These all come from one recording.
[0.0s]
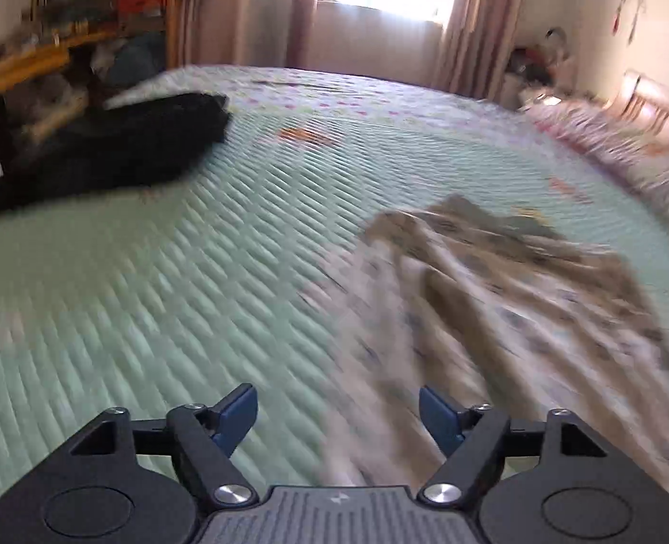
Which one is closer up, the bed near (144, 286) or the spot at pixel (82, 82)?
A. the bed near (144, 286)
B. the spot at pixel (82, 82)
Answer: A
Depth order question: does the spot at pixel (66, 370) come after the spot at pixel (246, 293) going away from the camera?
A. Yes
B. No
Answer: B
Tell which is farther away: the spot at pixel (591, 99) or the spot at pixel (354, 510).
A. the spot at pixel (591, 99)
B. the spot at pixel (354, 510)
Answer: A
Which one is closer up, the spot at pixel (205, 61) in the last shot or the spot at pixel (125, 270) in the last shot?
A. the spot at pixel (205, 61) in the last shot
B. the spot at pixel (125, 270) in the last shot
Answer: B
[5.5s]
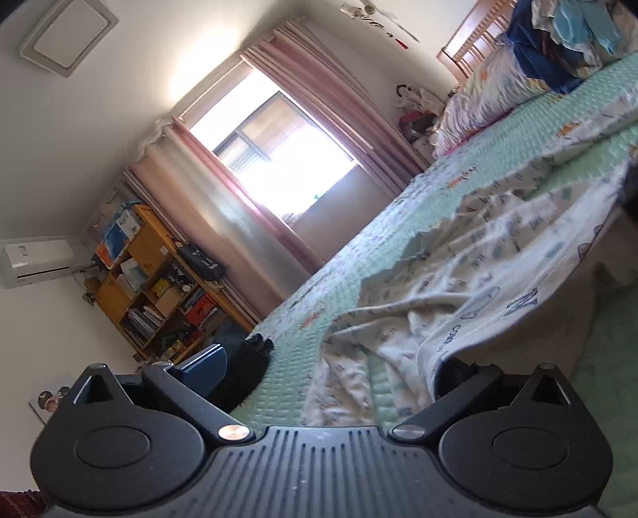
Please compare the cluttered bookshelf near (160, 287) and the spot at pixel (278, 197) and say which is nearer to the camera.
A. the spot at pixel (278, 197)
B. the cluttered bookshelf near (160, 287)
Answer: B
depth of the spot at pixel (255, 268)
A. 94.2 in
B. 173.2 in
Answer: A
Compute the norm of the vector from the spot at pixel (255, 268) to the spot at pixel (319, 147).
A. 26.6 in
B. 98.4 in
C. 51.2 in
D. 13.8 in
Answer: C
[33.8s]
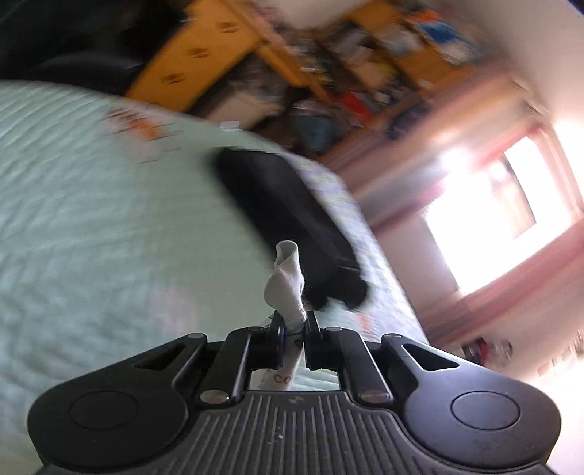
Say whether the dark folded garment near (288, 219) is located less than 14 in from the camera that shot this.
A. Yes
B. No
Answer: B
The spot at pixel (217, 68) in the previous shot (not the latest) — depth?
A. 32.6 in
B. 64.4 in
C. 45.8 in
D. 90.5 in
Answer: D
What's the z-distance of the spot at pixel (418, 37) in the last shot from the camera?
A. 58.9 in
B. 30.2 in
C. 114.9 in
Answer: A
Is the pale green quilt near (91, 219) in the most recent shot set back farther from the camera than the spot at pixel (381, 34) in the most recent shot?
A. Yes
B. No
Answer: B
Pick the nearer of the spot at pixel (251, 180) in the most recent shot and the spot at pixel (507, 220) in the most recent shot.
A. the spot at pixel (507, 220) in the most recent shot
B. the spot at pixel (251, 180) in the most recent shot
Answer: B
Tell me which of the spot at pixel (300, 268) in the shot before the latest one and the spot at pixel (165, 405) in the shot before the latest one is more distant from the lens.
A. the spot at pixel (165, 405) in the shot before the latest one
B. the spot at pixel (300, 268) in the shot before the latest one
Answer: B
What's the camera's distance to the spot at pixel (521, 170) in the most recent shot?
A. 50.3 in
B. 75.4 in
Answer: B
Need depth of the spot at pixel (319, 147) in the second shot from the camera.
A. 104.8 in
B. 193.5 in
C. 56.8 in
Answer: A
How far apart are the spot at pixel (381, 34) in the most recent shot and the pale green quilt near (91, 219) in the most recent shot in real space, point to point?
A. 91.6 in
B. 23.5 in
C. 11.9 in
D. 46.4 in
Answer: A
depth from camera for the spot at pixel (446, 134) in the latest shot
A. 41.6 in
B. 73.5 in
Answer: B
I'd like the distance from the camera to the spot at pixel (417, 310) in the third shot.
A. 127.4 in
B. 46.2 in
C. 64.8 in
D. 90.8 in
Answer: D
